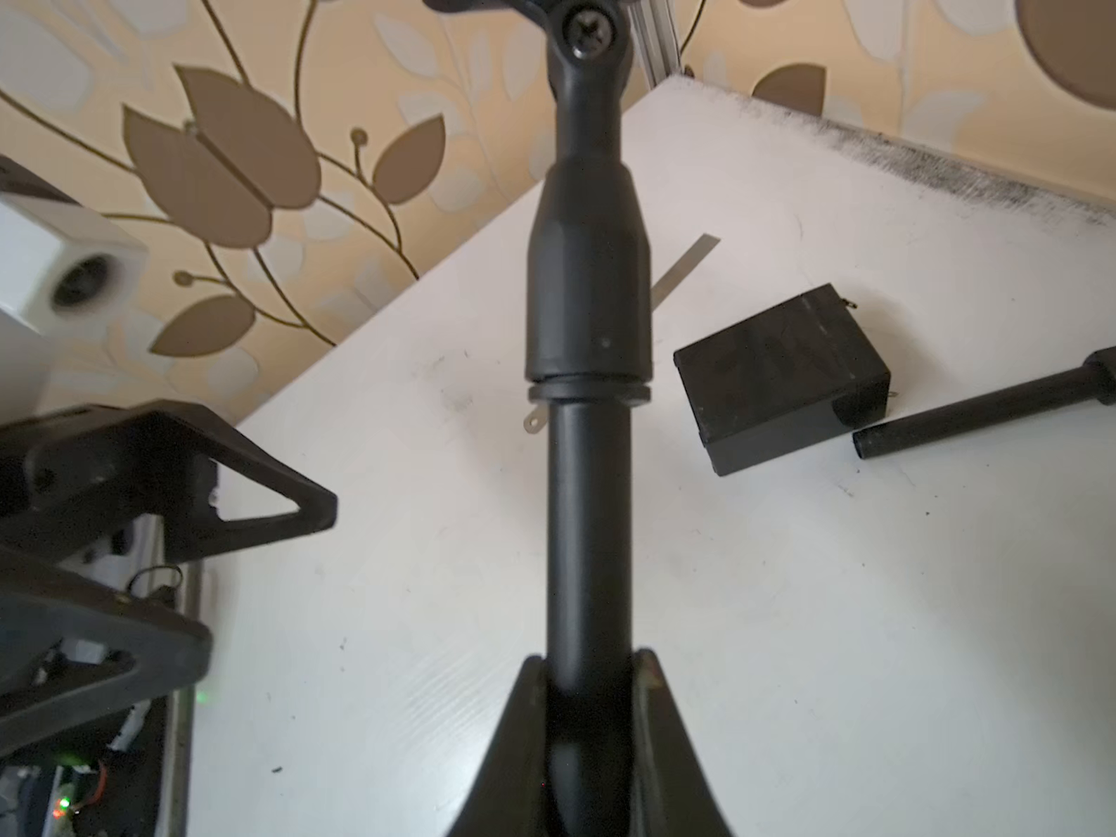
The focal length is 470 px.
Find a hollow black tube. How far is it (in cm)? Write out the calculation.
Location: (589, 648)
Edges: (548, 623), (631, 622)
Size in pixels = √((631 - 548)² + (623 - 622)²) = 83 px
Actual size ≈ 1.4 cm
Distance from the camera = focal length × actual size / size in pixels = 470 × 1.4 / 83 = 7.9 cm
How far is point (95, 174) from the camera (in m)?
0.429
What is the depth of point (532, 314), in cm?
8.3
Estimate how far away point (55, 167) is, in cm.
41.4
